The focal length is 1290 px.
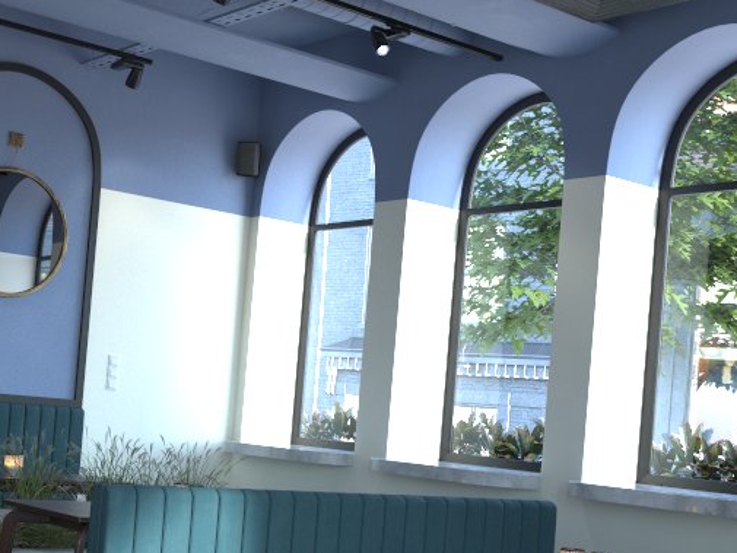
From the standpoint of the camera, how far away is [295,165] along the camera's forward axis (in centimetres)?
981

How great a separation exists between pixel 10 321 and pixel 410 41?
10.3 ft

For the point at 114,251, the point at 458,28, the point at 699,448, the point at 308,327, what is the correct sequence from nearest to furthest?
1. the point at 699,448
2. the point at 458,28
3. the point at 114,251
4. the point at 308,327

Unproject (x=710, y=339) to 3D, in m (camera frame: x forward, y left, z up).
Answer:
(7.21, -1.86, -0.35)

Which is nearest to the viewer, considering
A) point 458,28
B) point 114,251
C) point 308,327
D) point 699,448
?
point 699,448

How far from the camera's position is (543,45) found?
7390mm

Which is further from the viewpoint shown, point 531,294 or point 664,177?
point 531,294

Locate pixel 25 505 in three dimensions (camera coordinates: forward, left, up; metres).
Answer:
(5.32, 1.45, -0.96)

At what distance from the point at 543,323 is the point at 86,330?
3.09 metres

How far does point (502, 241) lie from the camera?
334 inches

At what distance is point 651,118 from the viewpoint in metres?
7.45

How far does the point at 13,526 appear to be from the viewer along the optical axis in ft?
17.9

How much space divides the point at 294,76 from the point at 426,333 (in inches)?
73.5

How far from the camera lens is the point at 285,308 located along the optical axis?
32.2 feet

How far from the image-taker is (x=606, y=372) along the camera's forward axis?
7254mm

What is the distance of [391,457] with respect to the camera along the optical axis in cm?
832

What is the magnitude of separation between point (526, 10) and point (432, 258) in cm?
213

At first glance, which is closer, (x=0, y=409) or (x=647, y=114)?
(x=647, y=114)

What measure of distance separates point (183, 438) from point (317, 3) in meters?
3.43

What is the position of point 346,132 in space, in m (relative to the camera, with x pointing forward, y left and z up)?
(9.71, 0.17, 1.06)

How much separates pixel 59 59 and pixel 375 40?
255cm

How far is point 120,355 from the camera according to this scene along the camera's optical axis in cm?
898

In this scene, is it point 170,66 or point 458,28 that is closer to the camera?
point 458,28
